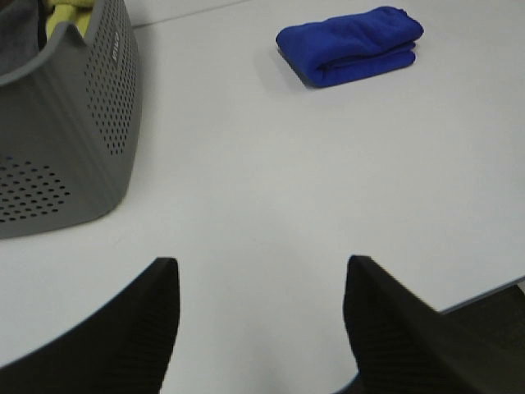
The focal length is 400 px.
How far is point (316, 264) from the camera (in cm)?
39.2
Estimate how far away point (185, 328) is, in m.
0.362
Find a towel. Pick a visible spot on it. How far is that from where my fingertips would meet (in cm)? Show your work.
Where the fingertips would meet: at (260, 285), depth ≈ 12.1 cm
Towel: at (340, 49), depth ≈ 52.0 cm
Forward = object depth - fingertip depth = 52.0 - 12.1 = 39.9 cm
Right of the fingertips ≈ 10.1 cm
Down from the fingertips ≈ -19.7 cm
Total distance = √(forward² + right² + down²) = √(39.9² + 10.1² + (-19.7)²) = 45.6 cm
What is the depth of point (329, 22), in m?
0.544
